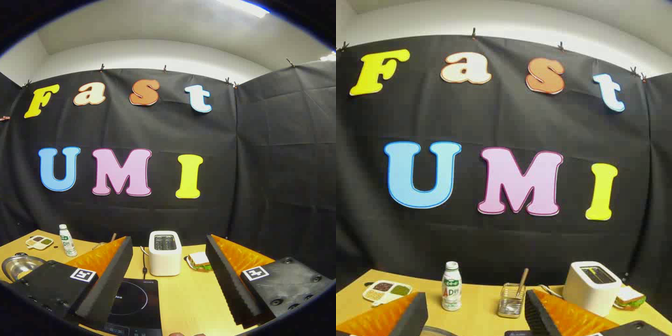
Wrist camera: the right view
distance from camera to the point at (x=508, y=333)? Give it in millimeters. Answer in a sentence.
The camera sees the point at (x=508, y=333) at a depth of 373 mm.
how far is the point at (x=415, y=56) from the table near (x=486, y=308) in real life
Give it in millimeters. Answer in a sentence.
The table near (x=486, y=308) and the point at (x=415, y=56) sit about 1317 mm from each other.
Find the depth of the table near (x=486, y=308). Give it in millimeters. Answer in a sentence.
Along the camera's viewing axis, the table near (x=486, y=308) is 556 mm out.
Depth estimate for the point at (x=439, y=158), please. Give it in millimeters. Tell me briefly.
The camera depth at the point at (x=439, y=158) is 861 mm.
The point at (x=495, y=205) to the point at (x=421, y=279), how far? Give it in millimeters. Reply in plain English.
Straight-line distance, the point at (x=495, y=205) to the point at (x=421, y=279): 490 mm.
What's the distance between the point at (x=439, y=158) and the point at (x=508, y=333)? Give it in millimeters. Answer in a sentence.
Taking depth into account, the point at (x=439, y=158) and the point at (x=508, y=333) are 774 mm apart.
